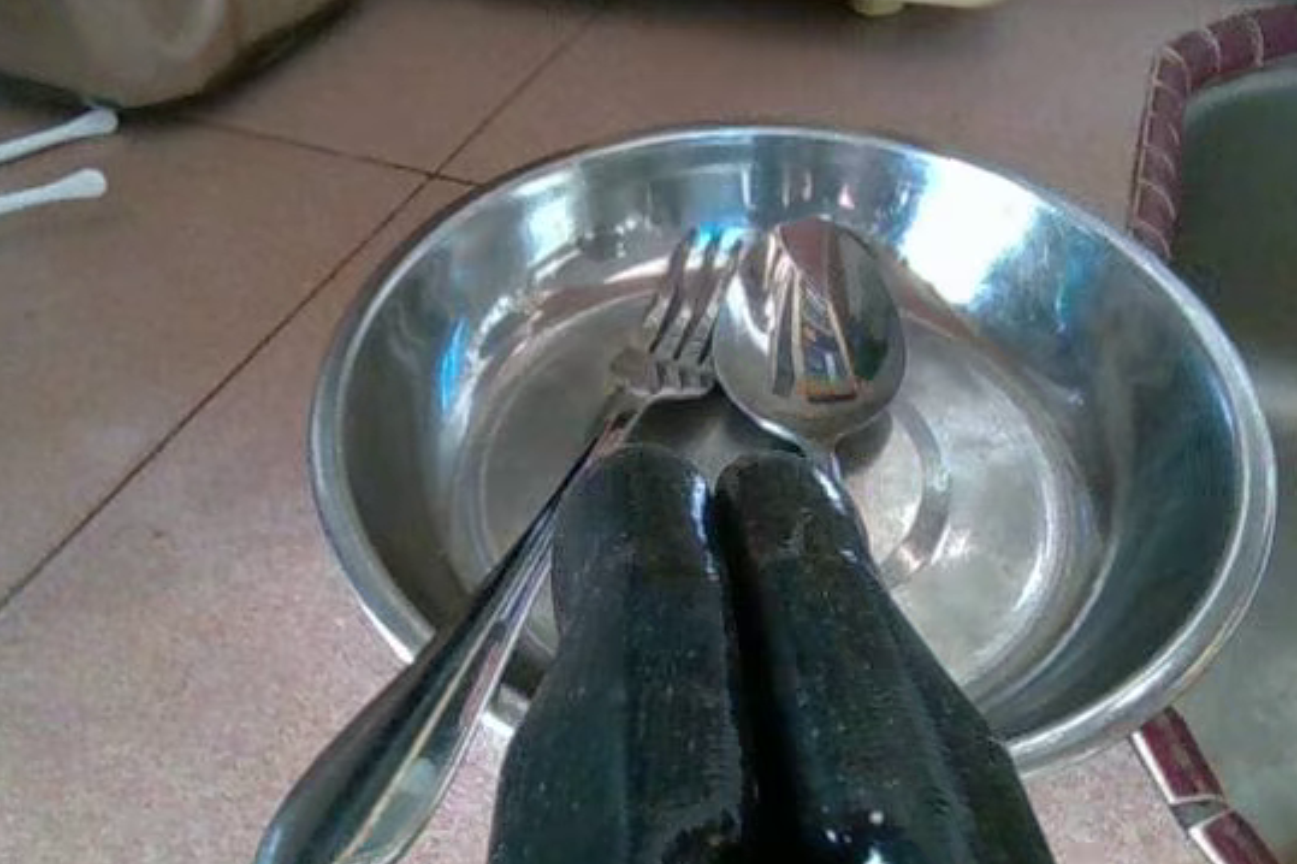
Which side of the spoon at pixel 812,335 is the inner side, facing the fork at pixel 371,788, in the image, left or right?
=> Left.
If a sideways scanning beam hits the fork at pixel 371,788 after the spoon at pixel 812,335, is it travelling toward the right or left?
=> Left.
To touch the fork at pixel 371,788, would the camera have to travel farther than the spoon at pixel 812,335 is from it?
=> No.
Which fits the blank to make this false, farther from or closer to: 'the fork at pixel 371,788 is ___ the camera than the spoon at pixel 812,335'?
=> Farther from.
